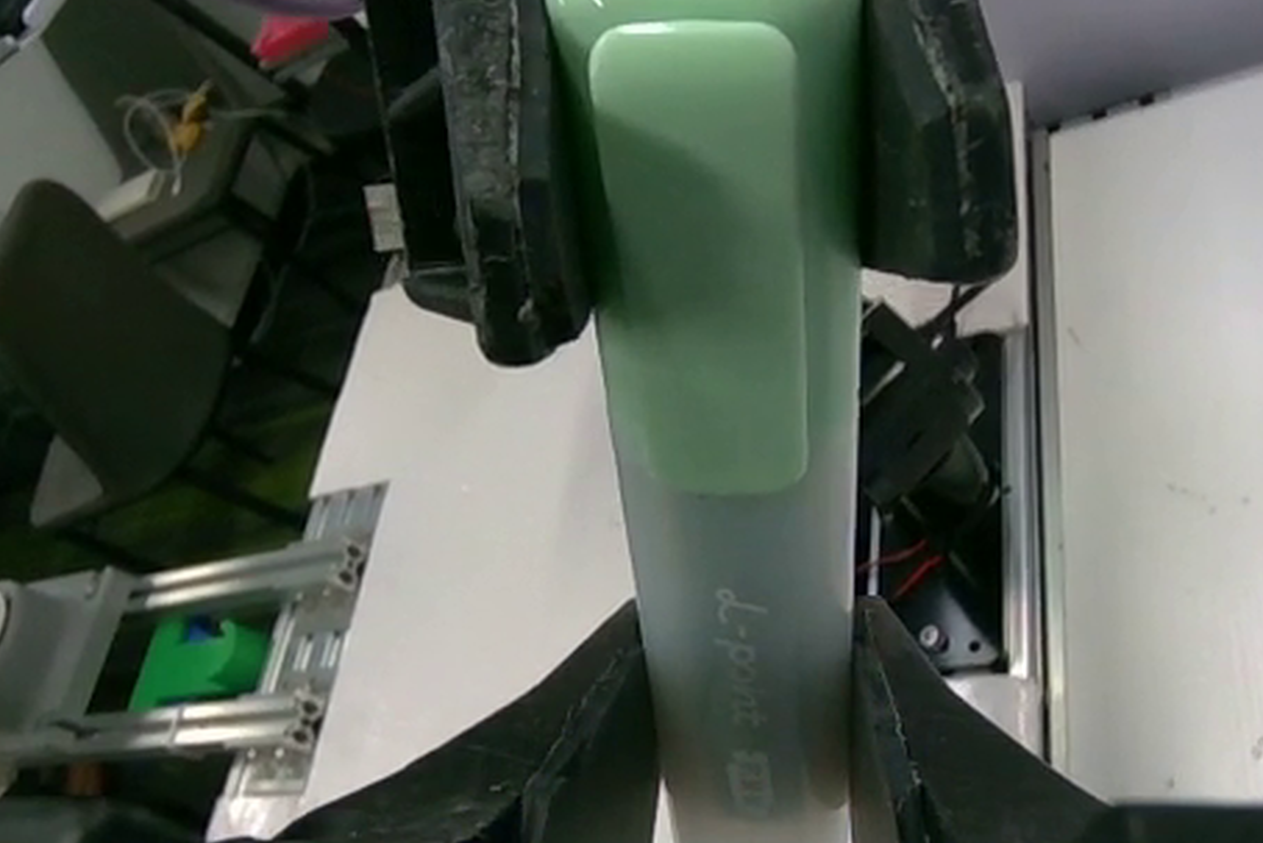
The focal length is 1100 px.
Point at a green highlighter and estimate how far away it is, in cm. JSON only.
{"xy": [702, 26], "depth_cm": 8.0}
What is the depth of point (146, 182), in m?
2.352
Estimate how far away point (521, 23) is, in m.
0.084
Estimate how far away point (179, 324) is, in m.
1.892
